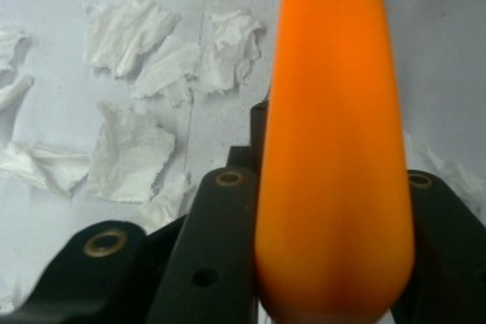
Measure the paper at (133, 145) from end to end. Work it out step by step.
True span ≈ 5.0 cm
Edges: (124, 202), (139, 114)
Span in pixels = √((139 - 124)² + (202 - 114)²) = 89 px
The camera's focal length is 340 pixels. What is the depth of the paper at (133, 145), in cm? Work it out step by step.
Distance from the camera = focal length · true span / span in pixels = 340 · 5.0 / 89 = 19.1 cm
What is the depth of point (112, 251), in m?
0.062
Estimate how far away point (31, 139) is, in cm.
20.4
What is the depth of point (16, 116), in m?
0.208
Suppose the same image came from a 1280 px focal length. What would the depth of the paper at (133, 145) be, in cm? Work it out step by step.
Distance from the camera = focal length · true span / span in pixels = 1280 · 5.0 / 89 = 71.9 cm
